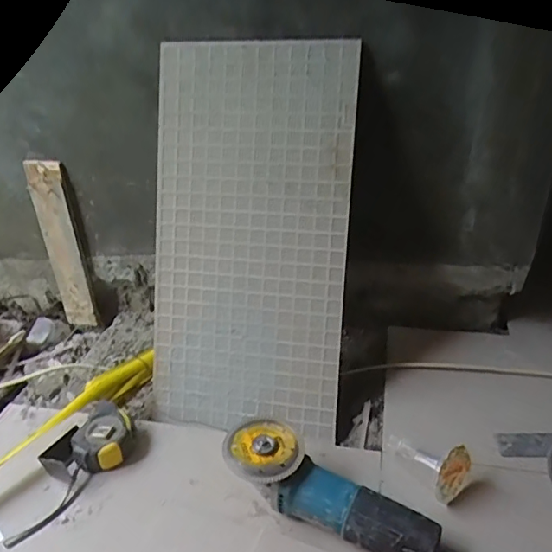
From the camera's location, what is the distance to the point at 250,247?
790 millimetres

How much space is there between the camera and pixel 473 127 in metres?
0.716

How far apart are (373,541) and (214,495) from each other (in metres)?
0.216

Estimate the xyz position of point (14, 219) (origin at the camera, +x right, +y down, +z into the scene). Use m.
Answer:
(-0.503, -0.109, 1.010)

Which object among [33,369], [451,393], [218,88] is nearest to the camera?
[218,88]

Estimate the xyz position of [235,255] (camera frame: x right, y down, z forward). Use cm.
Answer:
(-6.1, -3.1, 79.5)

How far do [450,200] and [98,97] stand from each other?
0.577m

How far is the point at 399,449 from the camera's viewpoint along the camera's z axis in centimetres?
71.3

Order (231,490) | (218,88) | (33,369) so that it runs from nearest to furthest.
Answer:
(231,490) < (218,88) < (33,369)

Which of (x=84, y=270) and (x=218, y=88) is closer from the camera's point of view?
(x=218, y=88)

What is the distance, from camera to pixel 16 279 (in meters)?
1.087

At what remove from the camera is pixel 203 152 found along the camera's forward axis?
0.789 metres

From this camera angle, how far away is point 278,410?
2.648ft

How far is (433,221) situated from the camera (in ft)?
2.767

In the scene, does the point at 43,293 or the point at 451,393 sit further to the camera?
the point at 43,293

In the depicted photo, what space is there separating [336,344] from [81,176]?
53.7 centimetres

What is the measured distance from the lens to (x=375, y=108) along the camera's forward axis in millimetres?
800

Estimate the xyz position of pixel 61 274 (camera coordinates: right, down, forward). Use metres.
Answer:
(-0.424, -0.003, 1.039)

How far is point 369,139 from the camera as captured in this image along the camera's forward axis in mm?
845

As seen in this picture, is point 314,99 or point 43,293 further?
point 43,293

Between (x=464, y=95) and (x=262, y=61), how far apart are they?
0.284 m

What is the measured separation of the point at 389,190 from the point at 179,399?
18.86 inches

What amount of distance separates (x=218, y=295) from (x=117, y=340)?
1.092 ft
